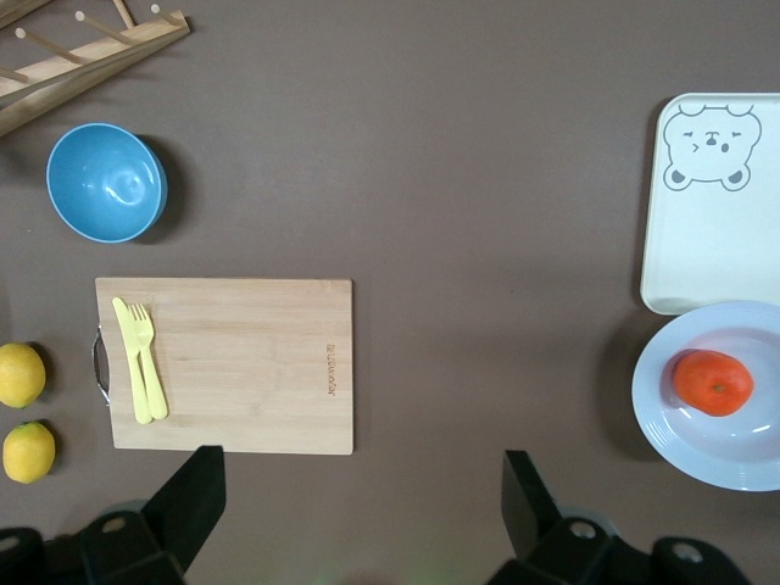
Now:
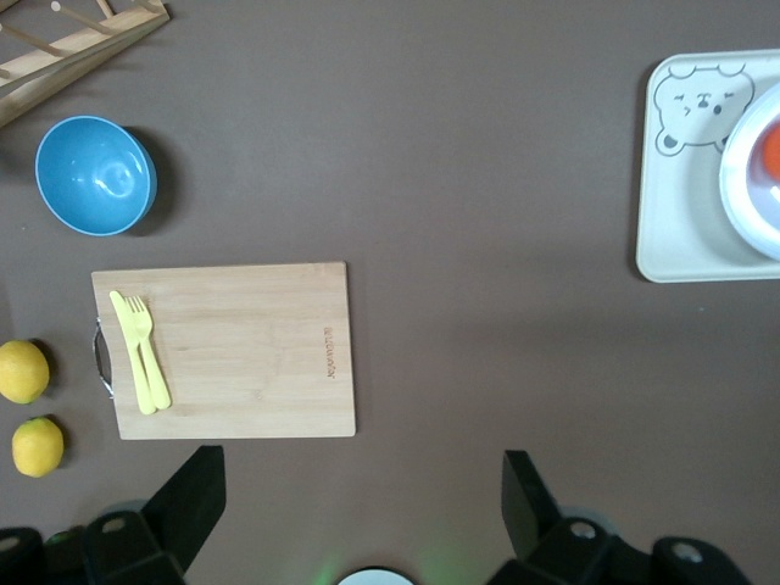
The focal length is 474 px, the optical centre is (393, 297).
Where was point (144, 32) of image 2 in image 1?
[163, 43]
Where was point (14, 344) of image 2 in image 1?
[11, 346]
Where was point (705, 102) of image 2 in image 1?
[713, 140]
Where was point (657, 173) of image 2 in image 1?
[664, 207]
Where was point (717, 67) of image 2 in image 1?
[726, 107]
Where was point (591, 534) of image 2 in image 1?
on the gripper
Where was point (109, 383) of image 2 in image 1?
[105, 390]
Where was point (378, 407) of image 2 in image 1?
[377, 426]
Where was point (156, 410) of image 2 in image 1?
[152, 419]
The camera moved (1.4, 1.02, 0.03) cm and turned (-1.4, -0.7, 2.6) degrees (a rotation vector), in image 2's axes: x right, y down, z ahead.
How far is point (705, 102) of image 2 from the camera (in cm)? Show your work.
In image 1: (713, 140)
Lens distortion: small
Without the rotation = (713, 140) rotated by (1.4, 0.7, -2.6) degrees = (717, 111)
Shift in x = 717 - 705 = 12 px
Pixels from centre = 717 - 393 = 324 px
Depth = (focal length * move right - pixels from centre * move ahead) / shift = (474 * 1.4 - 324 * 0.03) / 12 = (663.6 - 9.72) / 12 = 653.88 / 12 = 54.5 cm
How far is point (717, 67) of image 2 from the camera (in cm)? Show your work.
In image 1: (726, 107)
Lens distortion: small
Without the rotation = (726, 107) rotated by (1.4, 0.7, -2.6) degrees = (729, 76)
Shift in x = 729 - 717 = 12 px
Pixels from centre = 729 - 393 = 336 px
Depth = (focal length * move right - pixels from centre * move ahead) / shift = (474 * 1.4 - 336 * 0.03) / 12 = (663.6 - 10.08) / 12 = 653.52 / 12 = 54.5 cm
